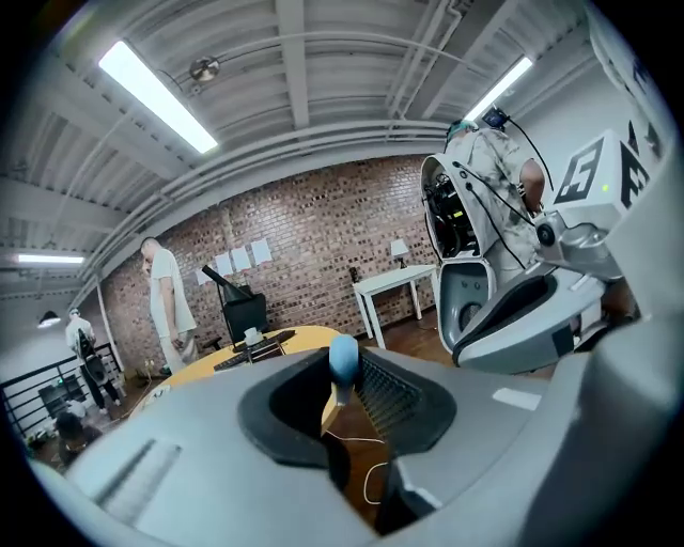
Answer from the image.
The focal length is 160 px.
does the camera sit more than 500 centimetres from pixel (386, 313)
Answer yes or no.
No

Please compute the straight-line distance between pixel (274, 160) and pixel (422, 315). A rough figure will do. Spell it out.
Two hundred eighty-nine centimetres

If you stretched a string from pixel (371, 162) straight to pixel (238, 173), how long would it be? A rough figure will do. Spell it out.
One hundred ninety-two centimetres

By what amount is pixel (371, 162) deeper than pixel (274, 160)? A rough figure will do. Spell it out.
Thirty-eight centimetres

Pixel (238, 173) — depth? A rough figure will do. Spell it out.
One hundred eighty-six centimetres

